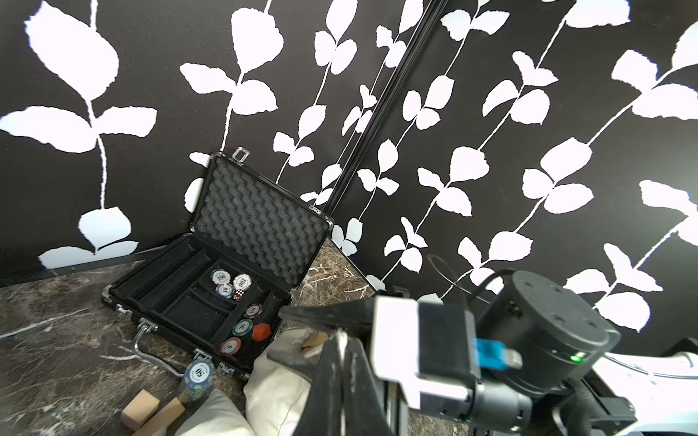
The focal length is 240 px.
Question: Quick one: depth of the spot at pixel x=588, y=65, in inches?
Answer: 21.3 in

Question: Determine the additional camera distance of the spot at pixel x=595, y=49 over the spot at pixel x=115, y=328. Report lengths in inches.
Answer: 4.6 in

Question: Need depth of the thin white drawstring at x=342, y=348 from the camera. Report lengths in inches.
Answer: 3.4 in

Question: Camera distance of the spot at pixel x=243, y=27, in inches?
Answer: 16.9 in

